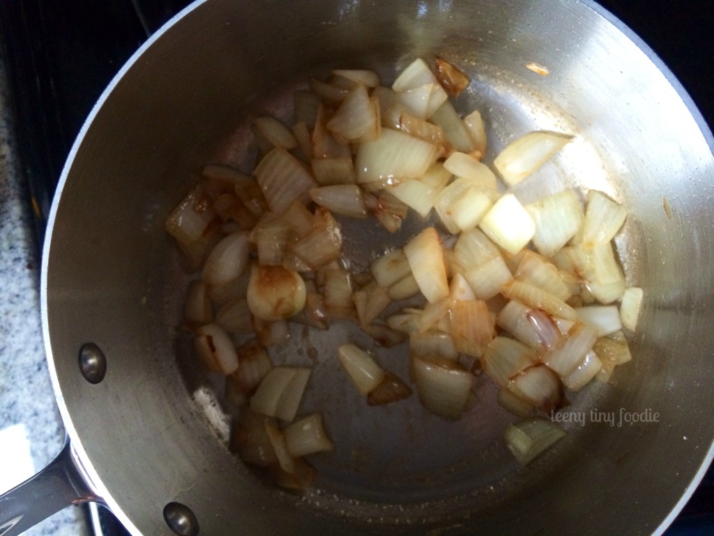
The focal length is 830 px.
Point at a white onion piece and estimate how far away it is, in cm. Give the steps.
Pixel: (393, 157)
Endpoints: (355, 164), (436, 151)
Span in the image = √((436 - 355)² + (164 - 151)²) = 82 px
Actual span ≈ 2.9 cm
Distance from the camera = focal length · actual span / span in the image = 830 · 2.9 / 82 = 29.4 cm
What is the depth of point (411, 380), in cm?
29.5
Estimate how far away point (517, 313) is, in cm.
28.7
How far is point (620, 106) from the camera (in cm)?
28.2
